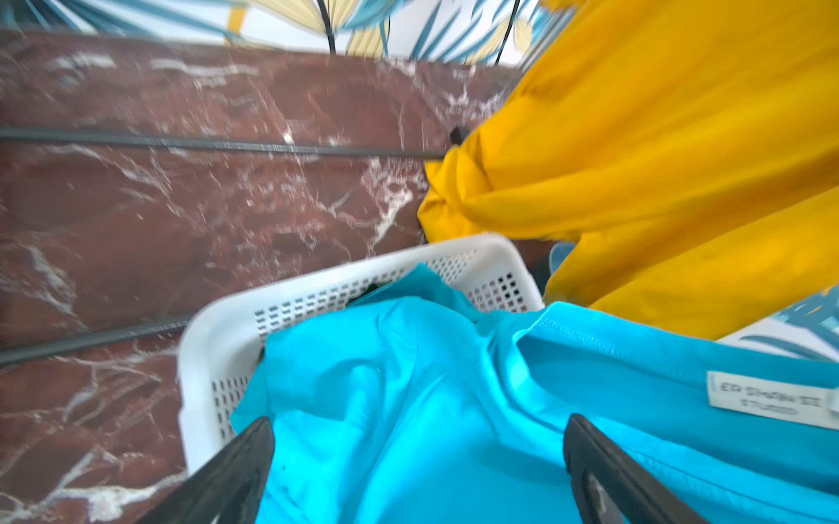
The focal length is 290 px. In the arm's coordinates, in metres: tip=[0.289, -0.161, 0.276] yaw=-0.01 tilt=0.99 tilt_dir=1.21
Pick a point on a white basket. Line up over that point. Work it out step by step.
White basket: pixel (479, 264)
Going straight down, the gripper lands at: (332, 416)
Error right in the picture ≈ 0.184 m
Error up in the picture ≈ 0.165 m
Picture right, in the arm's axes = (cos(yaw), sin(yaw)) = (cos(-0.01), sin(-0.01)) = (1.000, -0.010)
Picture up, in the arm's axes = (-sin(yaw), cos(yaw)) = (0.010, 1.000)
Move = error right × picture right + error up × picture up = 0.184 × (1.000, -0.010) + 0.165 × (0.010, 1.000) = (0.186, 0.163) m
Goal = tip + move = (0.289, -0.161) + (0.186, 0.163) = (0.475, 0.002) m
Distance to move = √(0.186² + 0.163²) = 0.247 m
Already lined up (within 0.02 m)? 0.247 ≥ 0.02, so no
